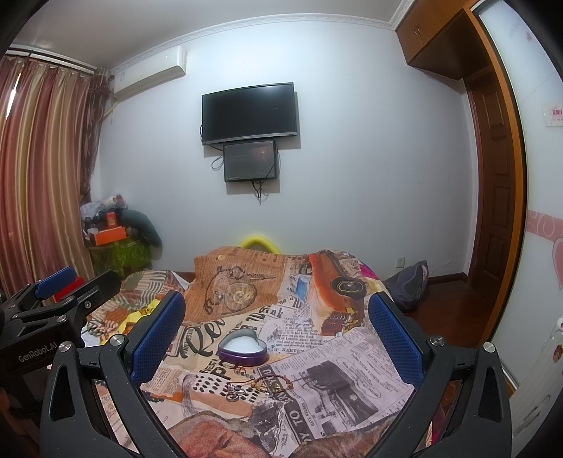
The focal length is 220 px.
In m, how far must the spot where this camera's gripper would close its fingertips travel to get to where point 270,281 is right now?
0.707

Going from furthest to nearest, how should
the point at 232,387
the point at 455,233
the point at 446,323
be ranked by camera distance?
1. the point at 455,233
2. the point at 446,323
3. the point at 232,387

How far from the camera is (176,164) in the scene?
1.633 metres

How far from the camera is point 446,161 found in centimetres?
138.0

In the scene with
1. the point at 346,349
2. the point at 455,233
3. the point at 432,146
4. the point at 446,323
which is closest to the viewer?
the point at 346,349

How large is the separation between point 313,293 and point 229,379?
515mm

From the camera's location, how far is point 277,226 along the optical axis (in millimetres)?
1669

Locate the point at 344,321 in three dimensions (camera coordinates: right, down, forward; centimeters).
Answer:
(18.1, 23.0, 50.9)

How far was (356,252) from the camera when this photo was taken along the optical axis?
1653mm

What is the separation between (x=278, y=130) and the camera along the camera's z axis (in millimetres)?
1438

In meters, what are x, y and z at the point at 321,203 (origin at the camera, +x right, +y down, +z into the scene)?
(0.353, -0.221, 1.594)

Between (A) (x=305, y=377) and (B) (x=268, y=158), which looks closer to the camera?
(A) (x=305, y=377)

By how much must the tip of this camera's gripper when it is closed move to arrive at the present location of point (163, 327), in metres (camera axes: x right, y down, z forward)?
(-0.052, 0.007, -0.045)

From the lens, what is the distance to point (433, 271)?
1.615 meters

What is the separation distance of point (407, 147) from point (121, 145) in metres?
2.606

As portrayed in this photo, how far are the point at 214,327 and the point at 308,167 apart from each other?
132.0 centimetres

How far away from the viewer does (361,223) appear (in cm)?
159.4

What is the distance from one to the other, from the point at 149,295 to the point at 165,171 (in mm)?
1113

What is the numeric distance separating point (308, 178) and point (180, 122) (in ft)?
3.872

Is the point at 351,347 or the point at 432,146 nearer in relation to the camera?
the point at 351,347

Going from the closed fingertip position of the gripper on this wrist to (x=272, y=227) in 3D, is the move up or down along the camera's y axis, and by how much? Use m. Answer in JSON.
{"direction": "up", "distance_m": 0.079}

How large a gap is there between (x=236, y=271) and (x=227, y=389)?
58.3 cm

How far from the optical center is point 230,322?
562 mm

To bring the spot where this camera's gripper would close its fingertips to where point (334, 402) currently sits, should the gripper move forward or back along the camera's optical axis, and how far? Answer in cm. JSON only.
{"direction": "forward", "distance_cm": 12.9}

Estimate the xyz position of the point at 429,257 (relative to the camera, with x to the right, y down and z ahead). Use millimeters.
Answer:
(1398, 220, 1590)

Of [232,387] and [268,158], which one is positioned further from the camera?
[268,158]

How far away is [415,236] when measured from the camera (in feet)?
5.135
